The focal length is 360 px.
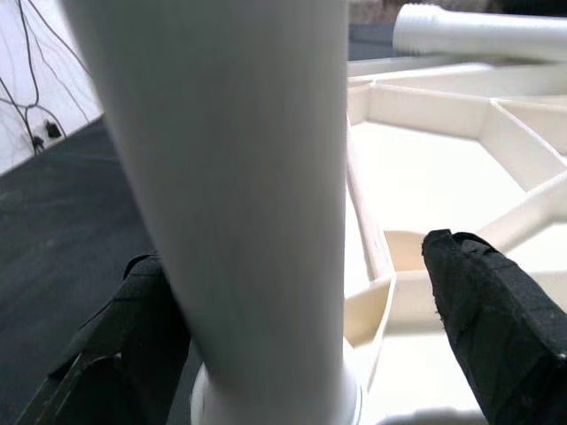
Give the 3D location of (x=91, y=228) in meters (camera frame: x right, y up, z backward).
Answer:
(-0.129, -0.013, -0.241)

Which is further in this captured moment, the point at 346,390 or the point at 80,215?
the point at 80,215

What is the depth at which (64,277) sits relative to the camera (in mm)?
206

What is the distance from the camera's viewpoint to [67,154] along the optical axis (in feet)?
1.103

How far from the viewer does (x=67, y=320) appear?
0.593ft

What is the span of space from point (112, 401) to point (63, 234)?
21.5cm

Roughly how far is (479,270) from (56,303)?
0.204m

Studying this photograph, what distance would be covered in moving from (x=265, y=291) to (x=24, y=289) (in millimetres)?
202

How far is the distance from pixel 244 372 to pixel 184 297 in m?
0.021

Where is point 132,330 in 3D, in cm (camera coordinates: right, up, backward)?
(-2.6, -2.1, -6.3)

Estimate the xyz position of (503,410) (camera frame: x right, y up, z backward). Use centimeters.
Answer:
(4.0, -3.6, -6.4)

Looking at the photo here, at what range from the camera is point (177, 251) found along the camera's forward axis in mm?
61

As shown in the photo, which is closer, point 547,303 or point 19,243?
point 547,303

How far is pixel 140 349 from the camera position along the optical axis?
0.064 m

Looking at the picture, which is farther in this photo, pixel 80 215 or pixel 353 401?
pixel 80 215

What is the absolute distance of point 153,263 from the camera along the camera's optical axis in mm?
78

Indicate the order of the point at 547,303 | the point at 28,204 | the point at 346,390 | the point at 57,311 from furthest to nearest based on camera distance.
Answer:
the point at 28,204 > the point at 57,311 > the point at 346,390 > the point at 547,303

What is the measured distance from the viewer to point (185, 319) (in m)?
0.075

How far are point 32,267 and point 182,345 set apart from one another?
7.36 inches

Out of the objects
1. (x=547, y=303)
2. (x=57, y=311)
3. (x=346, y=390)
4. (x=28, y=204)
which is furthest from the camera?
(x=28, y=204)

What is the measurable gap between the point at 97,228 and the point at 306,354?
214mm

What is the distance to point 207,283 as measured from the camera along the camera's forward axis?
0.205 ft

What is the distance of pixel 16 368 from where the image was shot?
0.161 m
